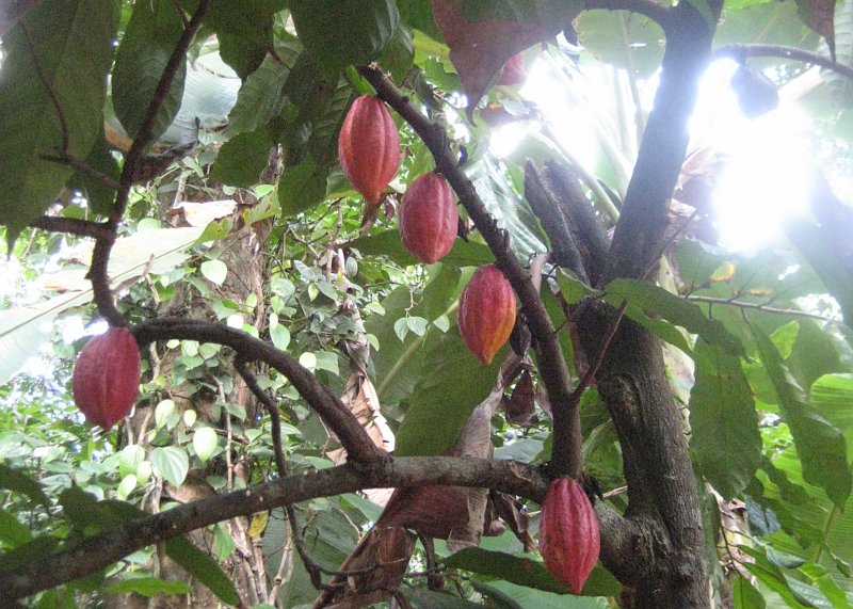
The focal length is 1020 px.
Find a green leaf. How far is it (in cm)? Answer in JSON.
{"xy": [526, 571], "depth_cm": 154.4}
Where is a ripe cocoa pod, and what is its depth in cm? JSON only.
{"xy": [568, 533], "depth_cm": 140.1}
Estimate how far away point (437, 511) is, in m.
1.620
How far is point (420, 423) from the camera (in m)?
1.744
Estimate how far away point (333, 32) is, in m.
1.278
